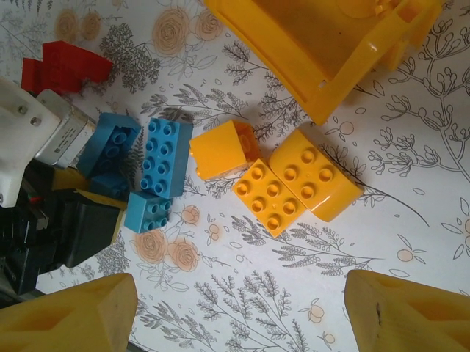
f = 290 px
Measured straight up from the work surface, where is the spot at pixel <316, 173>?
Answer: It's 1.9cm up.
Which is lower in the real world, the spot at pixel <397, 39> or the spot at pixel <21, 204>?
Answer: The spot at pixel <397, 39> is lower.
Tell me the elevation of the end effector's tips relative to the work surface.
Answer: I'd estimate 12.4cm.
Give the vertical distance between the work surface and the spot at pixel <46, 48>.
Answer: Its height is 2.3cm.
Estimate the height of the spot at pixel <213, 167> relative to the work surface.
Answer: It's 3.1cm up.
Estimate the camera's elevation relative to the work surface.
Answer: The camera is at 20.6cm.
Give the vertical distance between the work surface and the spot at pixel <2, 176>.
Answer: Its height is 11.4cm.
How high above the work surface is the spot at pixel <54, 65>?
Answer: It's 2.1cm up.
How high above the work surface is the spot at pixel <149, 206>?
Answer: Its height is 2.8cm.
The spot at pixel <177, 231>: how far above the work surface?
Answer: It's 0.0cm up.
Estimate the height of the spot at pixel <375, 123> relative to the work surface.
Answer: It's 0.0cm up.
